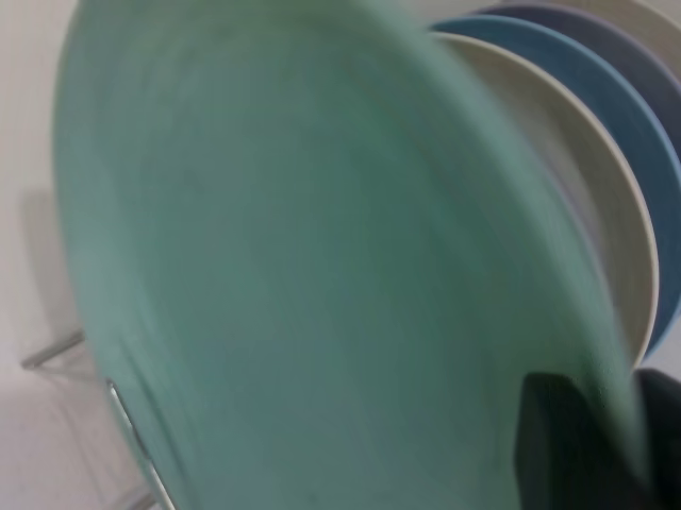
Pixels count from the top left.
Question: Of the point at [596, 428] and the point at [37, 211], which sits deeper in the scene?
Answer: the point at [37, 211]

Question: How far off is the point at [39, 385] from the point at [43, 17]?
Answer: 181 mm

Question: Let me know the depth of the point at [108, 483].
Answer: 305 mm

